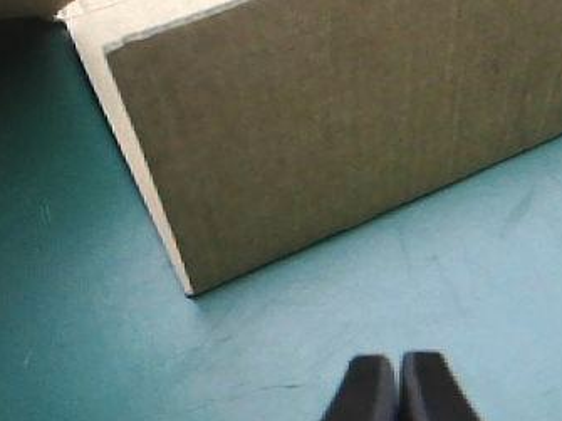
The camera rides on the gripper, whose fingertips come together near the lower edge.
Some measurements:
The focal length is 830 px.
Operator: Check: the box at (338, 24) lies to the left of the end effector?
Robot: yes
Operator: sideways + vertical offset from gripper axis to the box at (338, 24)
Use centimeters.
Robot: You'd move 1 cm to the left and 4 cm up.
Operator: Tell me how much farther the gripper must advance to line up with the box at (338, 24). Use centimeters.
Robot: I'd say 8 cm.
